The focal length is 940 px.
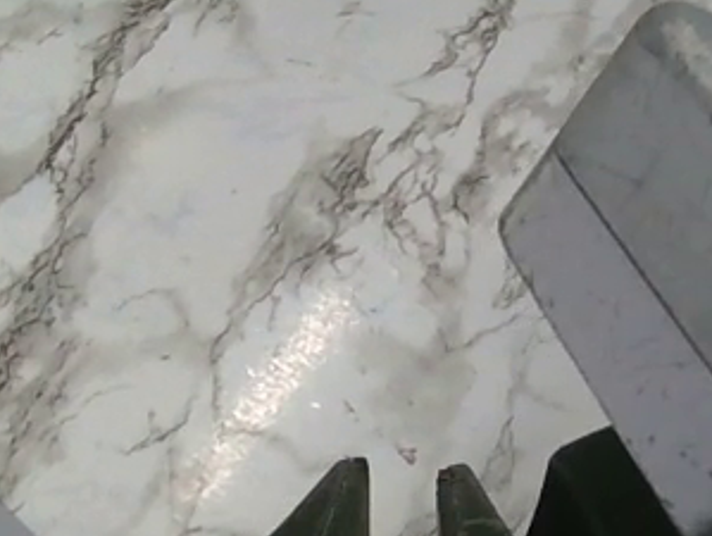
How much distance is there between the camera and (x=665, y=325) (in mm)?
69

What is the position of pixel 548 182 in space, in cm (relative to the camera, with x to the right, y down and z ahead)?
(1.6, -0.7, 7.8)

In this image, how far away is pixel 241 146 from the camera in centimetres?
42.7

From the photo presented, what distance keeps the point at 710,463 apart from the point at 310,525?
57 millimetres

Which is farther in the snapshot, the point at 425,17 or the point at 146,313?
the point at 425,17

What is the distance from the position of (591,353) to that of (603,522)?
0.043 metres

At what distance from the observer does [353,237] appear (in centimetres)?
41.7

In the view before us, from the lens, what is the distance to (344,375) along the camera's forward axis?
0.389 meters

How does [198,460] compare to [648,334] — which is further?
[198,460]

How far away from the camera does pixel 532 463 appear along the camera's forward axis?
1.264 ft

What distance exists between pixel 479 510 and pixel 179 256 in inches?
11.79

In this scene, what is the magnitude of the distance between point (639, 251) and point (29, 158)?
37.6cm

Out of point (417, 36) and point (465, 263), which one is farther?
point (417, 36)

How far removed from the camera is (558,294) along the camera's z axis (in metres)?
0.076

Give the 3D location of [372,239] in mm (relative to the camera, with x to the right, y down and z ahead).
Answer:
(8, -12, 418)

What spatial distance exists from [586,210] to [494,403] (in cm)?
32.8

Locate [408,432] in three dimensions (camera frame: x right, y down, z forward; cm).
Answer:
(2.2, 6.8, 38.3)

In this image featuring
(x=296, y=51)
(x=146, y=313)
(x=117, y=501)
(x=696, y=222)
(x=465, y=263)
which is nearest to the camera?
(x=696, y=222)

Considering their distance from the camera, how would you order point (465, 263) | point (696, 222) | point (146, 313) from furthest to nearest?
1. point (465, 263)
2. point (146, 313)
3. point (696, 222)

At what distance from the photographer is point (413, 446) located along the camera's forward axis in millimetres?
381

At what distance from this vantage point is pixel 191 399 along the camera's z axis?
37.6 cm

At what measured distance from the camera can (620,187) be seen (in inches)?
2.81

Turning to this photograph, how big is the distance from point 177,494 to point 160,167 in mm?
142
